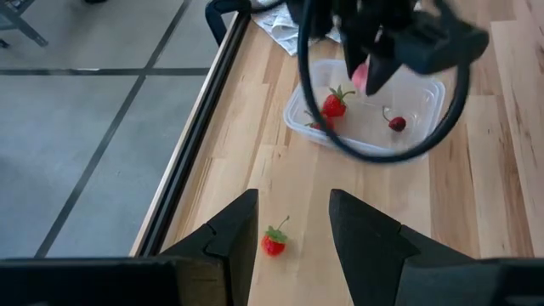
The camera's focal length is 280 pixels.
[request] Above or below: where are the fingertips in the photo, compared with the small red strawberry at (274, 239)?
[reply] above
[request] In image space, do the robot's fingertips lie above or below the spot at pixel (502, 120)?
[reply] below
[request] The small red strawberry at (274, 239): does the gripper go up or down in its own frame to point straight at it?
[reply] down
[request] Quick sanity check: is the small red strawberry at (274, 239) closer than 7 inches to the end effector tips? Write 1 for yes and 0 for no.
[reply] 0
